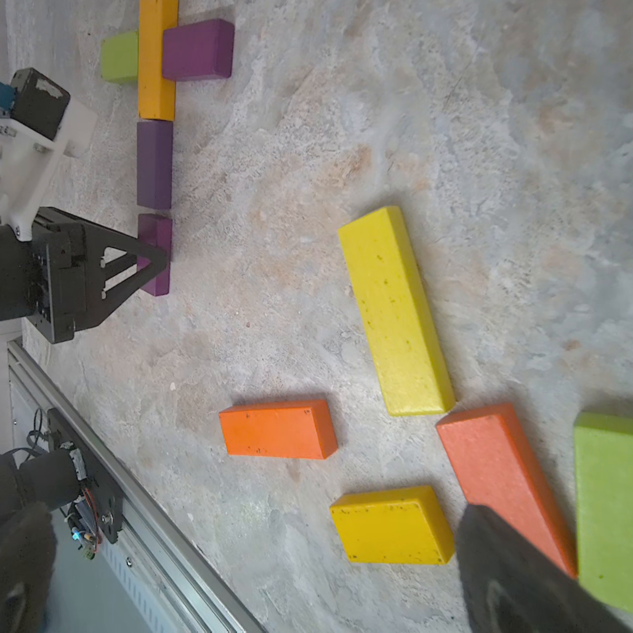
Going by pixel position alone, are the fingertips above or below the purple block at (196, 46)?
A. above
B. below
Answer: B
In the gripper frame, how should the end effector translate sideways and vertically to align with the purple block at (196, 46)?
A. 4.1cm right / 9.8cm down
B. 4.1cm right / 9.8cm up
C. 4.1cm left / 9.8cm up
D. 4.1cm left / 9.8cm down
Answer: C
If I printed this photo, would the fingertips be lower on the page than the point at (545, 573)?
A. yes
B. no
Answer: B
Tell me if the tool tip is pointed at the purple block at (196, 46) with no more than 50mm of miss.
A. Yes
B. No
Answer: B
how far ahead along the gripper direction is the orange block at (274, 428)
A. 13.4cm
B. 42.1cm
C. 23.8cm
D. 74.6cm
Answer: A
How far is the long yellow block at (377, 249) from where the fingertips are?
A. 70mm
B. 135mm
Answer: B
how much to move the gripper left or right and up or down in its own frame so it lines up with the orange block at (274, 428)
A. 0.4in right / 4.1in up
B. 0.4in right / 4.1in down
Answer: B
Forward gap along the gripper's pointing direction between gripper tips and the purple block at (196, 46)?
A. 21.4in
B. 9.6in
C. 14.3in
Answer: B
